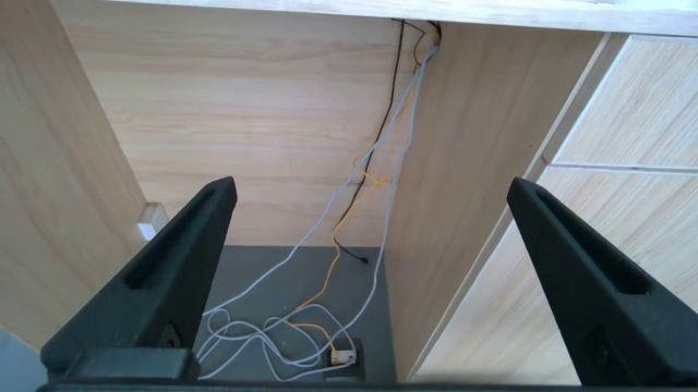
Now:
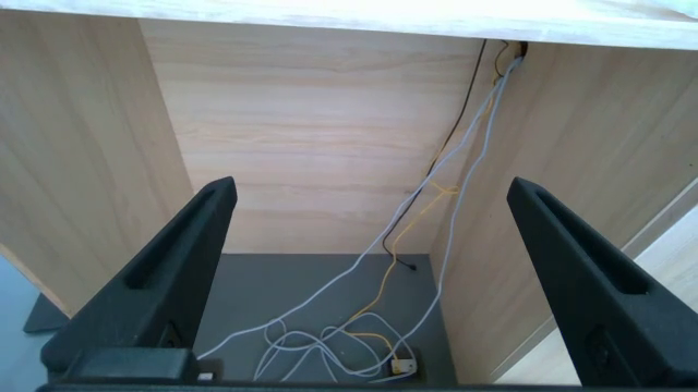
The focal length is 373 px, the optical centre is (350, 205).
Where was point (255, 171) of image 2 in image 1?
[195, 161]
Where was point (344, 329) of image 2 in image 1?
[287, 319]
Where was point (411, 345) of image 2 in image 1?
[352, 336]
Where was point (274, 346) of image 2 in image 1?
[215, 336]
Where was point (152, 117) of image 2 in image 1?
[76, 105]
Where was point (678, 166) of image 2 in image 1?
[523, 147]
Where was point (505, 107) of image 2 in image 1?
[427, 96]
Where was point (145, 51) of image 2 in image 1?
[65, 40]
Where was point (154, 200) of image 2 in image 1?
[78, 187]
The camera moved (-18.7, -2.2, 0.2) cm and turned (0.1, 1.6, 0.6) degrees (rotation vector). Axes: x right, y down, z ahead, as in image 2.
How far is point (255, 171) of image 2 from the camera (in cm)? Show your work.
Same point in image 1: (195, 161)
Lens distortion: small
Corrected for the turn = (195, 161) rotated by (-0.1, -1.6, -0.6) degrees = (182, 163)
Disparity in x = 182 - 255 = -73 px
Pixels from centre = 182 - 350 = -168 px
Depth = (focal length * move right - pixels from centre * move ahead) / disparity = (373 * (-18.7) - (-168) * 0.2) / (-73) = (-6975.1 - (-33.6)) / (-73) = -6941.5 / (-73) = 95.1 cm
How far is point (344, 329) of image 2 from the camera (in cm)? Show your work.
Same point in image 1: (287, 319)
Lens distortion: small
Corrected for the turn = (287, 319) rotated by (-0.1, -1.6, -0.6) degrees = (277, 321)
Disparity in x = 277 - 344 = -67 px
Pixels from centre = 277 - 350 = -73 px
Depth = (focal length * move right - pixels from centre * move ahead) / disparity = (373 * (-18.7) - (-73) * 0.2) / (-67) = (-6975.1 - (-14.6)) / (-67) = -6960.5 / (-67) = 103.9 cm
